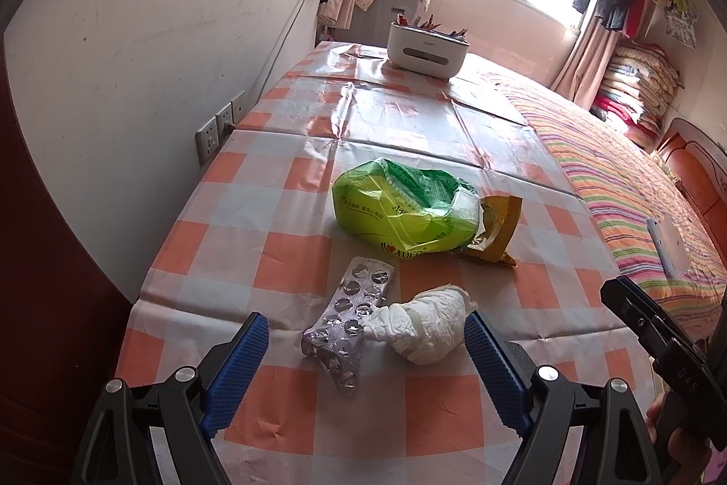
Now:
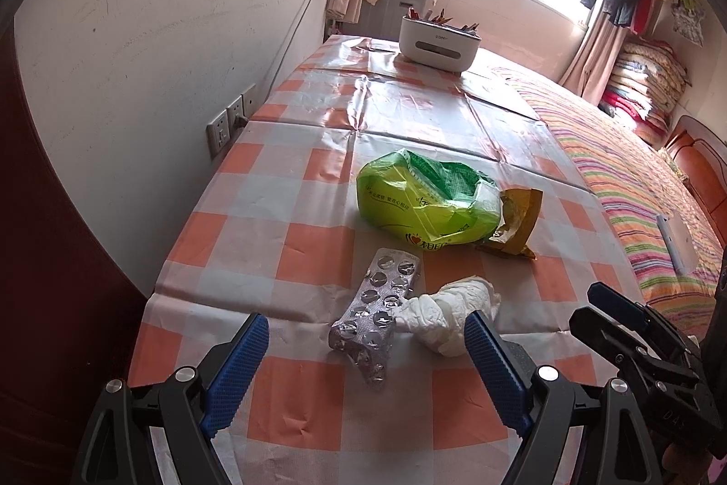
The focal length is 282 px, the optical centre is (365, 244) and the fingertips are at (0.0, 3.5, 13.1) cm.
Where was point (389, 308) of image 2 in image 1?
[360, 316]
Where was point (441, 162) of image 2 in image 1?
[421, 170]
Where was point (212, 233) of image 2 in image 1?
[194, 241]
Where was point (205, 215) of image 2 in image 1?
[188, 224]
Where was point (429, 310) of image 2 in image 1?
[398, 319]
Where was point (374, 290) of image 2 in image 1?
[347, 298]
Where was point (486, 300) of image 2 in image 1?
[460, 309]
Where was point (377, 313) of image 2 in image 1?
[347, 322]
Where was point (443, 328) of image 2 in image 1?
[412, 337]
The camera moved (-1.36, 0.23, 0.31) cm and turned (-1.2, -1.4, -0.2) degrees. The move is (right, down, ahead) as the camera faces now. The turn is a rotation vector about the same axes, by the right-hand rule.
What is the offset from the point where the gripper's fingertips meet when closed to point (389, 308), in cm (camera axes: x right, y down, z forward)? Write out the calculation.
In image 1: (360, 316)
Lens distortion: small
Without the rotation = (360, 316) rotated by (1.2, 1.4, 0.2) degrees = (367, 310)
Parallax in x = 367 − 389 = -22 px
Pixels from centre = 367 − 365 = 2 px
Depth = (focal length × move right − pixels from centre × move ahead) / parallax = (282 × (-1.36) − 2 × 0.31) / (-22) = (-383.52 − 0.62) / (-22) = -384.14 / (-22) = 17.5 cm
Right of the camera = (x − centre x) × depth / focal length = (389 − 365) × 17.5 / 282 = 1.5 cm
Down from the camera = (y − centre y) × depth / focal length = (308 − 244) × 17.5 / 282 = 4.0 cm
From the fingertips = (right, down, depth) − fingertips = (1.5, 4.0, 17.5) − (0.0, 3.5, 13.1) = (1.5, 0.5, 4.4) cm
Would the fingertips close on that exact spot? no
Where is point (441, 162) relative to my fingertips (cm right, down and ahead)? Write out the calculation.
In image 1: (421, 170)
Lens distortion: too large to triangulate
Estimated depth ≈ 28.6 cm
Right of the camera ≈ 8.2 cm
Down from the camera ≈ -8.7 cm
From the fingertips = (right, down, depth) − fingertips = (8.2, -8.7, 28.6) − (0.0, 3.5, 13.1) = (8.2, -12.2, 15.5) cm
Would the fingertips close on that exact spot? no
